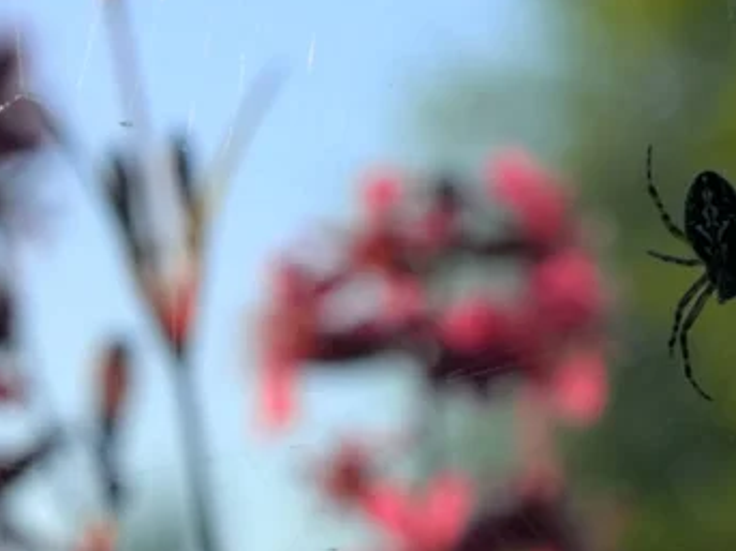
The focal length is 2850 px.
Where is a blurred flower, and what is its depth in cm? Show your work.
Location: (455, 326)
Edge pixels: (267, 309), (601, 284)
Span in pixels = √((601 - 267)² + (309 - 284)²) = 335 px
True span ≈ 6.0 cm
Distance = focal length · true span / span in pixels = 2850 · 6.0 / 335 = 51.0 cm
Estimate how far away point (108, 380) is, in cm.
44.5
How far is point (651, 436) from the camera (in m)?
0.59
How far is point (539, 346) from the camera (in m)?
0.52
